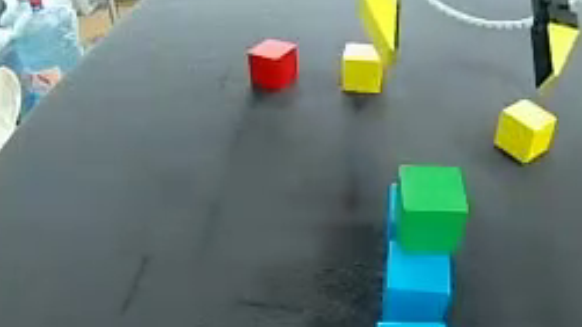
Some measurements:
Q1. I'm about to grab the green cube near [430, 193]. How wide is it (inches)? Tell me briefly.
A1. Close to 1.2 inches.

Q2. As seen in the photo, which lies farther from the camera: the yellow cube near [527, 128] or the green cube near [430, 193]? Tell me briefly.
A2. The yellow cube.

